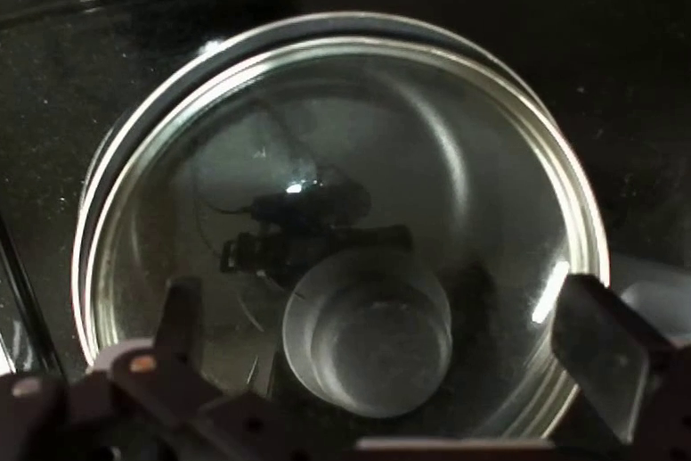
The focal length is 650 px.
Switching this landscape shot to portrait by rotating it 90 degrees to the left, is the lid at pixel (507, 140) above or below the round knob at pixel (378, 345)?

above

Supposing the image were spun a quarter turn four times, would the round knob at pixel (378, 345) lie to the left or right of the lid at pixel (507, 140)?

left

